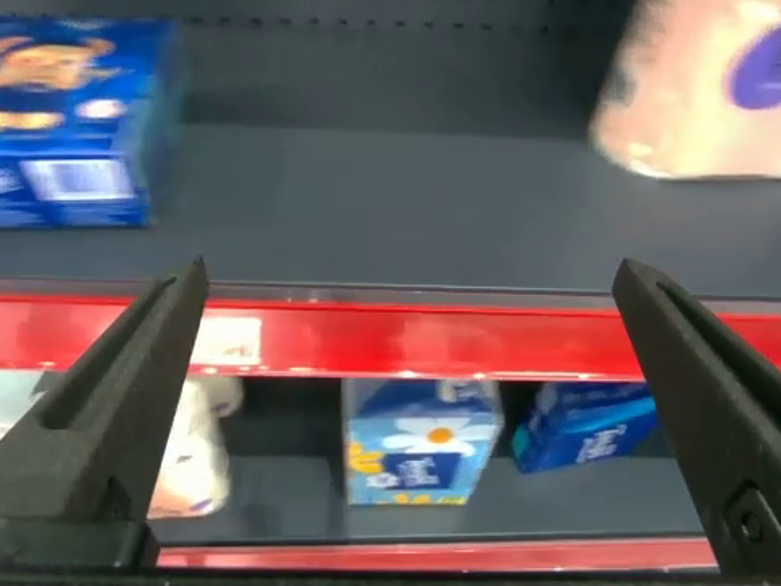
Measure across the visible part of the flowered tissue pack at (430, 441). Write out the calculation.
Actual size ≈ 13.8 cm
Endpoints: (345, 441), (493, 441)
Size in pixels = 493 - 345 = 148 px
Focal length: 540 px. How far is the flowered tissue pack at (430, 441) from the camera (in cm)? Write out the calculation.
Distance = focal length × actual size / size in pixels = 540 × 13.8 / 148 = 50.4 cm
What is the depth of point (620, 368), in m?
0.283
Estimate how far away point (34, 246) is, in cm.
27.9
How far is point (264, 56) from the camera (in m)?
0.413
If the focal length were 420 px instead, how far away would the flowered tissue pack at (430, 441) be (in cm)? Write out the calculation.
Distance = focal length × actual size / size in pixels = 420 × 13.8 / 148 = 39.2 cm
